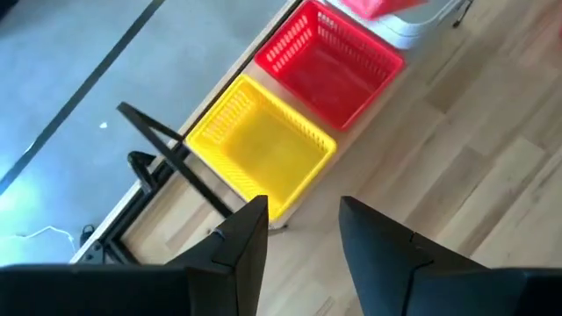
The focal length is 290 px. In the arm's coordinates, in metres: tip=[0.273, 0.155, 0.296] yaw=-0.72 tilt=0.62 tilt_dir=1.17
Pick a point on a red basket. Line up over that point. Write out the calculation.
Red basket: at (335, 64)
Spot straight below the gripper: (339, 223)
Offset right in the image ≈ 0.007 m
Offset up in the image ≈ 0.229 m
Image right, in the arm's axes = (cos(yaw), sin(yaw)) = (cos(-0.72), sin(-0.72)) = (0.752, -0.659)
Image up, in the arm's axes = (-sin(yaw), cos(yaw)) = (0.659, 0.752)
Move = offset right × image right + offset up × image up = 0.007 × (0.752, -0.659) + 0.229 × (0.659, 0.752) = (0.156, 0.168) m
New position = tip + move = (0.273, 0.155) + (0.156, 0.168) = (0.429, 0.323) m
Distance to move = √(0.156² + 0.168²) = 0.229 m
Lined up already (within 0.02 m)? 0.229 ≥ 0.02, so no
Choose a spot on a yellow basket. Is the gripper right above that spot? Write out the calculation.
Yellow basket: at (266, 149)
Spot straight below the gripper: (339, 223)
Offset right in the image ≈ -0.093 m
Offset up in the image ≈ 0.100 m
Image right, in the arm's axes = (cos(yaw), sin(yaw)) = (cos(-0.72), sin(-0.72)) = (0.752, -0.659)
Image up, in the arm's axes = (-sin(yaw), cos(yaw)) = (0.659, 0.752)
Move = offset right × image right + offset up × image up = -0.093 × (0.752, -0.659) + 0.100 × (0.659, 0.752) = (-0.004, 0.136) m
New position = tip + move = (0.273, 0.155) + (-0.004, 0.136) = (0.269, 0.291) m
Distance to move = √((-0.004)² + 0.136²) = 0.136 m
Lined up (within 0.02 m)? 0.136 ≥ 0.02, so no
